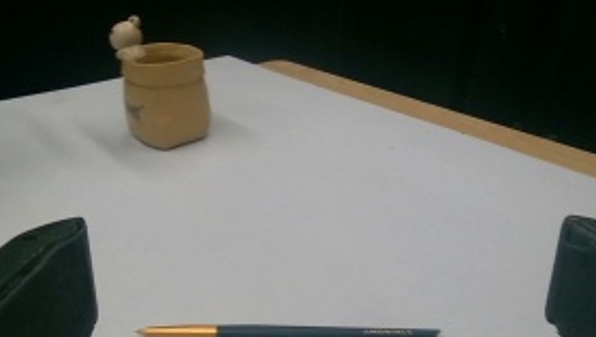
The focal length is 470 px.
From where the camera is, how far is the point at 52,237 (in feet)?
0.241

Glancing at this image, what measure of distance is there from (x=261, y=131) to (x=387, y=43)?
4.006 feet

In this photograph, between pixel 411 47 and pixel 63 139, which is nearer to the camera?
pixel 63 139

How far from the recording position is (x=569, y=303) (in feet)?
0.267

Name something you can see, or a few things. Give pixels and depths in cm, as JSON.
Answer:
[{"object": "pen", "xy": [289, 333], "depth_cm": 22.0}]

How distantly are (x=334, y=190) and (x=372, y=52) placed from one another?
1331 millimetres

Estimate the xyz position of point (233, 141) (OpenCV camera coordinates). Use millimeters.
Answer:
(-60, -24, 434)

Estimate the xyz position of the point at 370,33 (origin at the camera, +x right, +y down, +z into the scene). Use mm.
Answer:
(238, -446, 1581)

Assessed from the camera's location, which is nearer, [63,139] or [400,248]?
[400,248]

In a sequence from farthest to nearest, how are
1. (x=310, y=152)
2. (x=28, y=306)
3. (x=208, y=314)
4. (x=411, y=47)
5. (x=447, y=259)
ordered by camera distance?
(x=411, y=47) → (x=310, y=152) → (x=447, y=259) → (x=208, y=314) → (x=28, y=306)

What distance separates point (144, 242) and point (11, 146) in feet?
0.713

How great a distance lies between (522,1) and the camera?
1.471 m

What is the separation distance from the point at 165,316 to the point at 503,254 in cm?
20.5

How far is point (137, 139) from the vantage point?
43.0 centimetres

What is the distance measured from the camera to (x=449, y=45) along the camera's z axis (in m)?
1.521

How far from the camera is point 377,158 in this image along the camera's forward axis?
40.9cm

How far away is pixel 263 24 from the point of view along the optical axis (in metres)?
1.335

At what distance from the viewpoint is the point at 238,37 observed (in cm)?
127.6
